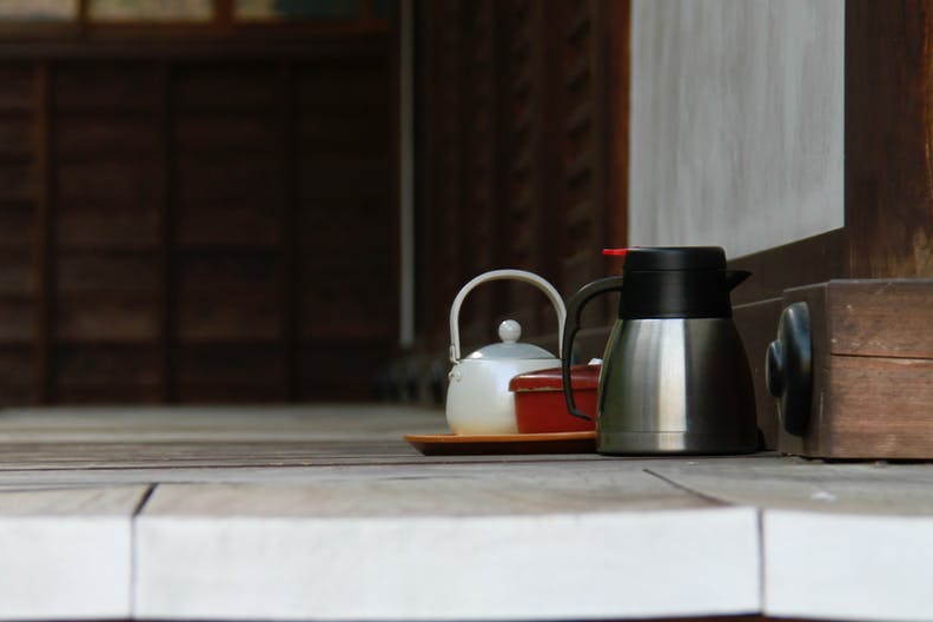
Measured across, the white kettle comes to thirteen centimetres.
Out of the white kettle and the thermos black lid at (677, 283), the one that is bigger in person is the white kettle.
The true width of the red lacquer box at (551, 399) is ten centimetres.
As the crow flies, the wooden tray at (505, 443) to the thermos black lid at (677, 283) is twenty-six centimetres.
Measured from the camera, the white kettle is two hundred fifty-three centimetres away.
